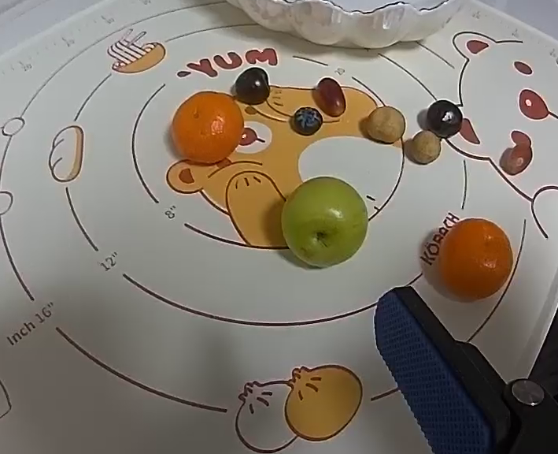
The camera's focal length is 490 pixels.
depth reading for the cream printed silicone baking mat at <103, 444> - 21.2 centimeters
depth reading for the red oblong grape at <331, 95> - 35.3 centimeters
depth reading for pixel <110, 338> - 24.6 centimeters
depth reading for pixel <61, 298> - 25.6 centimeters
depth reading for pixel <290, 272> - 28.1 centimeters
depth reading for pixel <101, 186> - 30.6 centimeters
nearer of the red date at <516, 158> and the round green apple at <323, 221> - The round green apple
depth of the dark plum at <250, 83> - 34.8 centimeters
